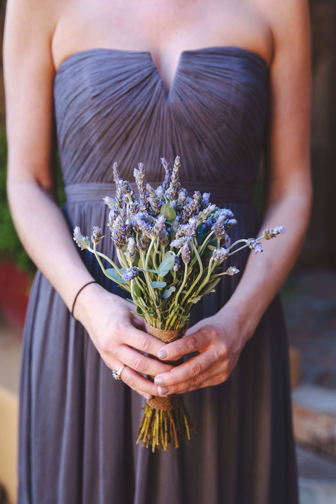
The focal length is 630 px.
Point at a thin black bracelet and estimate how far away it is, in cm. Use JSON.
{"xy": [78, 292], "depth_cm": 80.8}
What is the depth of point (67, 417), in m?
0.90
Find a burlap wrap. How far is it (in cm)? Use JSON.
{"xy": [167, 338], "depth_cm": 73.0}
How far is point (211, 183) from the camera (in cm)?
90.1
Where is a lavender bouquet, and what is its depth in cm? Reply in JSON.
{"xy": [166, 269], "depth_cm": 66.4}
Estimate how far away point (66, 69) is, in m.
0.89
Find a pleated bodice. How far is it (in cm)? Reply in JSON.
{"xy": [158, 119], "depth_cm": 86.8}
